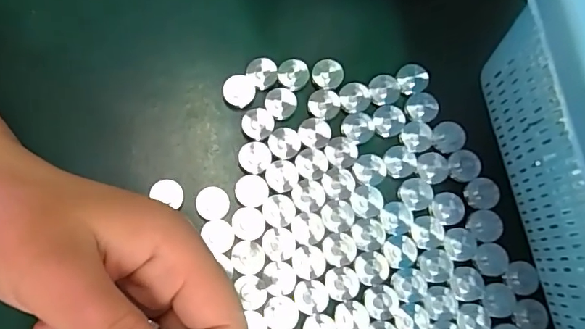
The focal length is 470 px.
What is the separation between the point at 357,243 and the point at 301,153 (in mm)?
49

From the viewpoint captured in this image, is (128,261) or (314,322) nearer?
(128,261)

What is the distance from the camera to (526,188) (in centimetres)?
23.1

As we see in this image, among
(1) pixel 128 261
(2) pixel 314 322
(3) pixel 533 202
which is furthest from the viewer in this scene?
(3) pixel 533 202

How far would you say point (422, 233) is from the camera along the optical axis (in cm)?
23.0

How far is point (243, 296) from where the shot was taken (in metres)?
0.205

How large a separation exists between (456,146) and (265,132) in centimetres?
9.2

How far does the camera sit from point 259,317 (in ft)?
0.670

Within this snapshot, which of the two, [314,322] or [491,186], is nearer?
[314,322]

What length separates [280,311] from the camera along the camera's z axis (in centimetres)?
20.6

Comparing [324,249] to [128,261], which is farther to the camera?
[324,249]

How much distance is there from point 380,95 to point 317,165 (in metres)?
0.048

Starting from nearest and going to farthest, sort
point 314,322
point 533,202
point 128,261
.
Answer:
point 128,261 < point 314,322 < point 533,202

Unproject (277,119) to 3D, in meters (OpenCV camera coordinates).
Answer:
(-0.008, -0.021, 0.233)

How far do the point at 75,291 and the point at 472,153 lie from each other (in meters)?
0.193

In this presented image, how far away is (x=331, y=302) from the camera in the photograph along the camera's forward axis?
0.694 feet

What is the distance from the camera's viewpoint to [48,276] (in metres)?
0.112

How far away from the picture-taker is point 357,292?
0.215 meters

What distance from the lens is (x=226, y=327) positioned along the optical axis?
139mm

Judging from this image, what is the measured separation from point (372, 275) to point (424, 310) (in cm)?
2.7

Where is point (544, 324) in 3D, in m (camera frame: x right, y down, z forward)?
(0.111, 0.072, 0.227)

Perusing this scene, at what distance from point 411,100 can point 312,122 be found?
53mm

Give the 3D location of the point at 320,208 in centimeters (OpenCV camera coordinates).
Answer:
(1.2, 2.1, 22.2)
